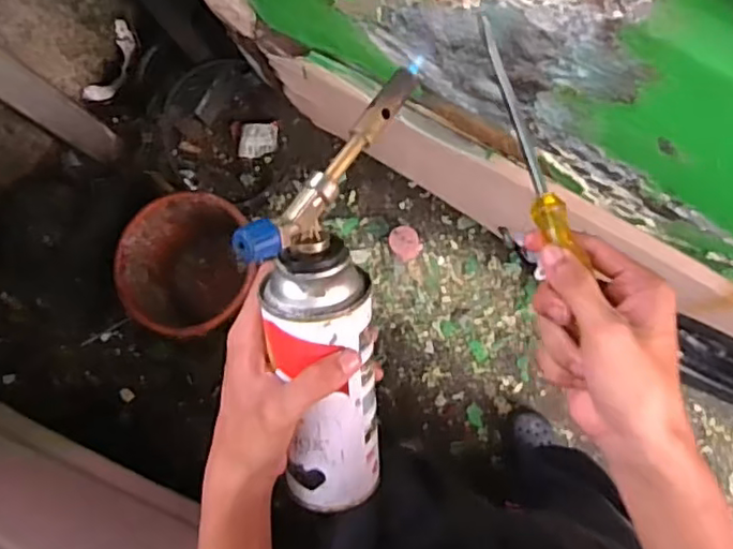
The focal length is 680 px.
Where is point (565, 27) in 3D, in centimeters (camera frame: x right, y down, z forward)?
(11.7, -14.6, 40.4)

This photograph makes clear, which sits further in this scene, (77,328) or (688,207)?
(77,328)

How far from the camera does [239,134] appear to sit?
1.52 m

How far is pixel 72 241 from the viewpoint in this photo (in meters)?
1.42

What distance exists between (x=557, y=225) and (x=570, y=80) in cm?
10.9

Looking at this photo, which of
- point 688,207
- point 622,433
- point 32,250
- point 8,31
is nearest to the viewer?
point 622,433

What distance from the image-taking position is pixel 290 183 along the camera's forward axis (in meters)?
1.52

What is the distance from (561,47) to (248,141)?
117.1 centimetres

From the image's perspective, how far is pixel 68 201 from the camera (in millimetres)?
1429

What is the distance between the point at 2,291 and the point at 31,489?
0.77 m

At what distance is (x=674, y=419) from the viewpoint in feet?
1.23

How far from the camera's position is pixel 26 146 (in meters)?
1.43

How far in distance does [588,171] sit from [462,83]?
132 mm

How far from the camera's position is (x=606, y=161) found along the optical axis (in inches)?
21.33

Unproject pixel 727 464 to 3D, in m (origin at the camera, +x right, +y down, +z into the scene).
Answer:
(0.715, 0.377, 1.356)

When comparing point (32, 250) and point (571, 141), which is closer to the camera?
point (571, 141)

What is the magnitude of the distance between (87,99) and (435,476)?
3.550 feet

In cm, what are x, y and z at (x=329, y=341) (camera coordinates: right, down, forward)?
(-2.1, 3.8, 38.5)

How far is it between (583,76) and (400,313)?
1.03 m

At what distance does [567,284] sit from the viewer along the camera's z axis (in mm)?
389

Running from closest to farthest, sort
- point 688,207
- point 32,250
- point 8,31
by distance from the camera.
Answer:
point 688,207
point 8,31
point 32,250

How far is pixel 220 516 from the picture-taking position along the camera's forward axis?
41.3cm

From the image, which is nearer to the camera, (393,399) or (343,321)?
(343,321)
